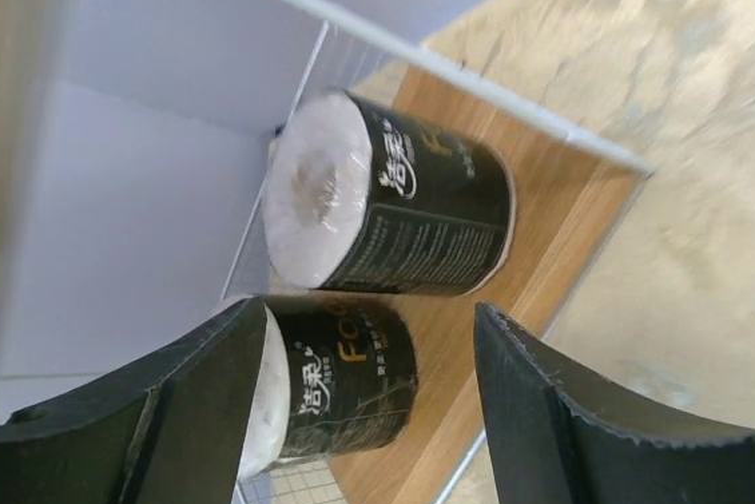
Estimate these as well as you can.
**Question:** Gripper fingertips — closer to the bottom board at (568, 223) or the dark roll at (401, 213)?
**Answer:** The dark roll.

